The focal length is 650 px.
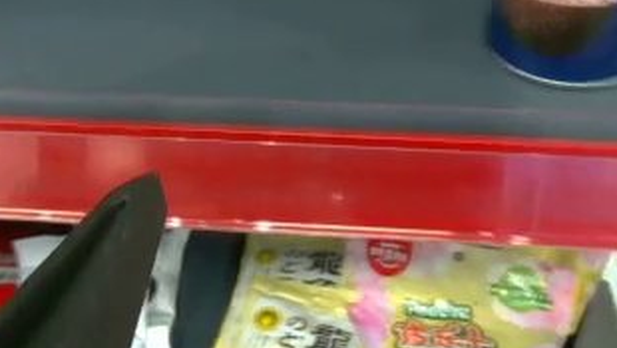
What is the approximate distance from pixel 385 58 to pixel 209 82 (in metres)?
0.067

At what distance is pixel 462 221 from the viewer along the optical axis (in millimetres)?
234

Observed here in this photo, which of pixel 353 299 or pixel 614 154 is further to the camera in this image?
pixel 353 299

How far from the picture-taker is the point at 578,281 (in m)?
0.446

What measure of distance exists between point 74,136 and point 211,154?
0.167 feet

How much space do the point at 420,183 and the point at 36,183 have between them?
0.473ft

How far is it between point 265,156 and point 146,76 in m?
0.058

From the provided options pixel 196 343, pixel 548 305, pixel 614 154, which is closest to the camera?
pixel 614 154

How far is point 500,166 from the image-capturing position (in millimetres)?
226

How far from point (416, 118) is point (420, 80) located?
1.9 centimetres

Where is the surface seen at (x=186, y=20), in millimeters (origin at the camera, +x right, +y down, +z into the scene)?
(-51, -64, 287)

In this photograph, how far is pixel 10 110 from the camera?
25.3cm

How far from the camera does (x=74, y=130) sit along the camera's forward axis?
0.247 metres

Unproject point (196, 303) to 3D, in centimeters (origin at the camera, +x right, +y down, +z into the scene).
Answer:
(-11.8, 13.7, 69.0)

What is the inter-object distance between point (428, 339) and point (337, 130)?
30.8cm

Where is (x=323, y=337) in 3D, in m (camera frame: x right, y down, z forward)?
(0.014, 0.157, 0.618)

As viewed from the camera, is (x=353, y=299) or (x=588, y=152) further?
(x=353, y=299)

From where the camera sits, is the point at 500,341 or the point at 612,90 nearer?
the point at 612,90

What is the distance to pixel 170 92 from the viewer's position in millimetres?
247

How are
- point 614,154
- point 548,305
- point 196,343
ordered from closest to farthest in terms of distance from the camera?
point 614,154
point 548,305
point 196,343

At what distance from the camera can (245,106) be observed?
0.239m

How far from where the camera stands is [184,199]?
247 mm

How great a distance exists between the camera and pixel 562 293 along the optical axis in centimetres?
44.4
